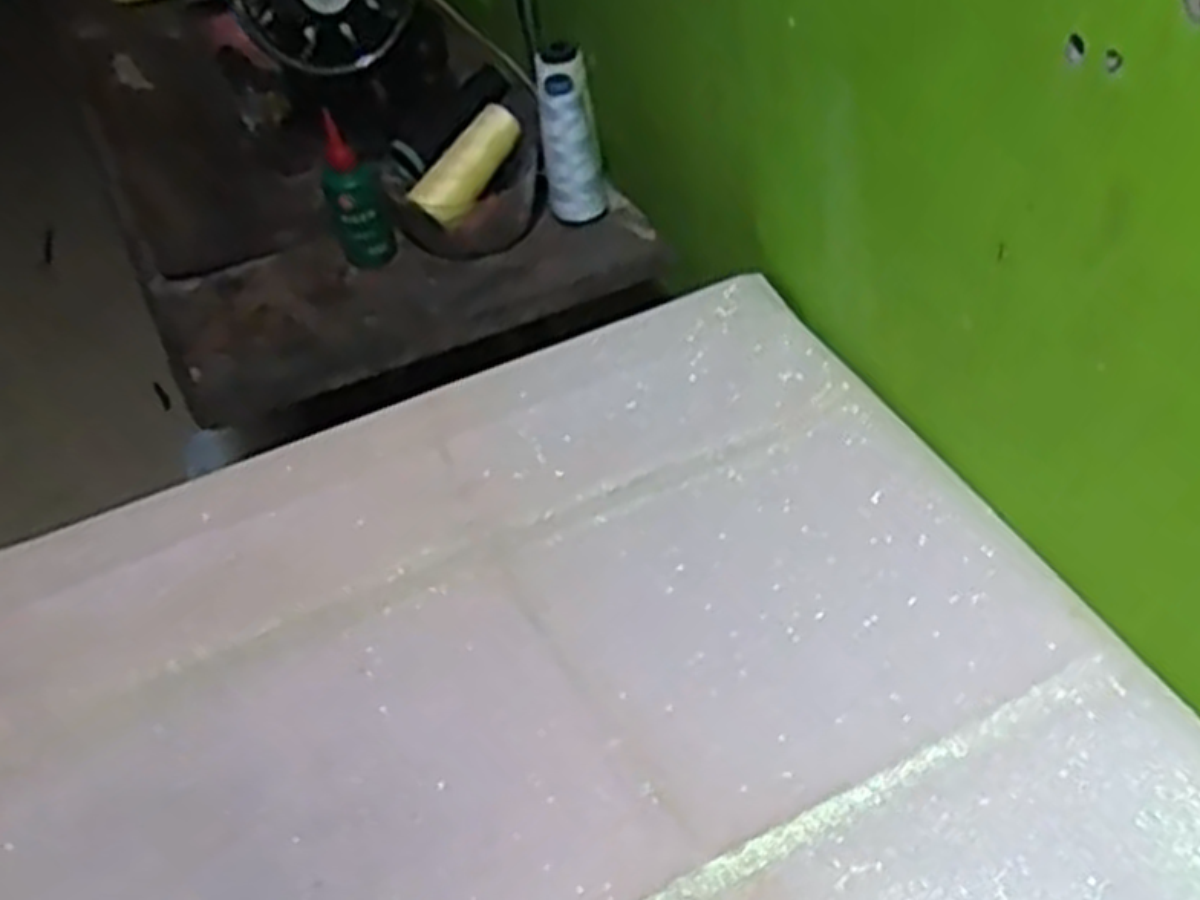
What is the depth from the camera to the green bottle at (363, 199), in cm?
90.8
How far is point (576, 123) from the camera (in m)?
0.923
